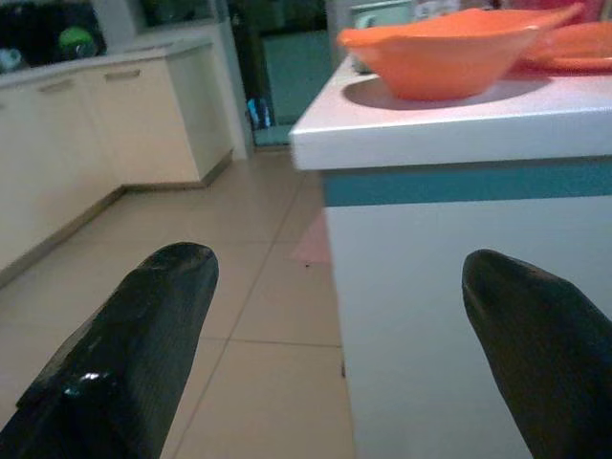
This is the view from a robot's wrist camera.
(1) For this image, determine the depth of the surface at column 513, row 358. Give it in inches. Just the number.
Solution: 3.1
(2) From this vantage point, how far off is the surface at column 355, row 426, in inches? Just the number.
Solution: 21.8
(3) How big is the depth gap between the surface at column 490, row 90 and the surface at column 212, row 260, in inches? Just the number.
Solution: 9.4
(4) So how far is the surface at column 355, row 426 from the surface at column 349, row 192, in inches? Just the number.
Solution: 15.0
(5) Find the real distance, not the image one, between the surface at column 212, row 260 and the surface at column 592, row 200. Give it in inches. Just the number.
Solution: 12.8
(6) What distance is the surface at column 356, row 329 from the camera at, in inches? Just the number.
Solution: 17.2
(7) Looking at this photo, what's the depth of the surface at column 349, row 192, in inches? Just the number.
Solution: 13.2
(8) What depth does the camera see the surface at column 592, row 200 at, in inches? Just the number.
Solution: 12.0
